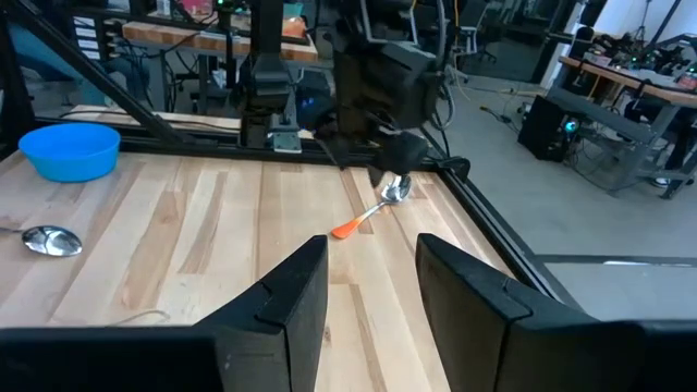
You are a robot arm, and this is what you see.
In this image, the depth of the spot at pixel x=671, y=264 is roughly 88.0 in.
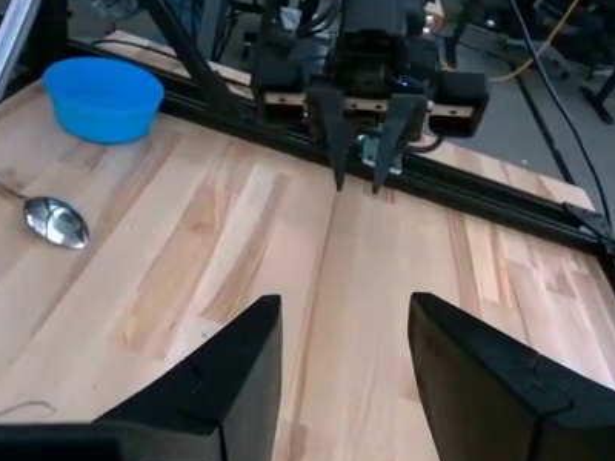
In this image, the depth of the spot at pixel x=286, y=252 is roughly 18.8 in.
